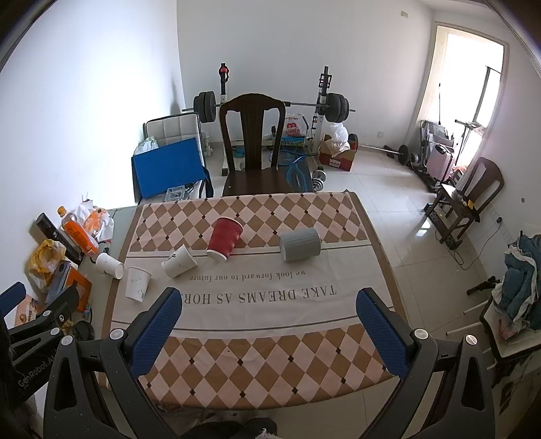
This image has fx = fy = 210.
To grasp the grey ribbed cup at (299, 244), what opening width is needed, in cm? Looks like 11.0 centimeters.
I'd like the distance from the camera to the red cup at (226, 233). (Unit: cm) Estimated at 58.2 centimeters.
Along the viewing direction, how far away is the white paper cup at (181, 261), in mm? Around 532 millimeters.
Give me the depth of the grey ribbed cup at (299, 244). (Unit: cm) Roughly 55.9 centimeters.
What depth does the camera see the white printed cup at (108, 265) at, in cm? Roughly 50.3 centimeters from the viewpoint.
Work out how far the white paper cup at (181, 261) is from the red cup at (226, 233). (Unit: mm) Roughly 150 millimeters.
